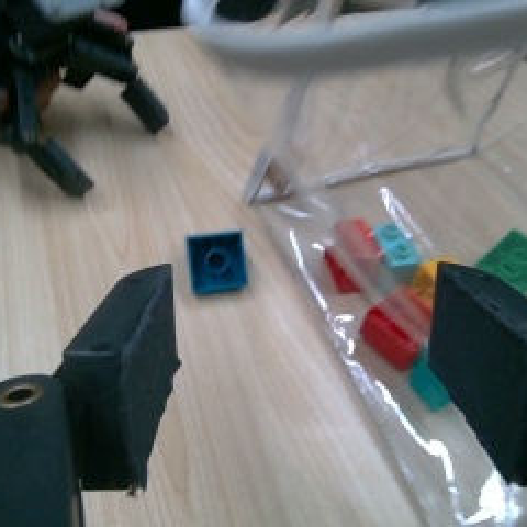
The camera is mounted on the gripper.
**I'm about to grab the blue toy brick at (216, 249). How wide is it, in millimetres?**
31 millimetres

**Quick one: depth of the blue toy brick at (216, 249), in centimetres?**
26.8 centimetres

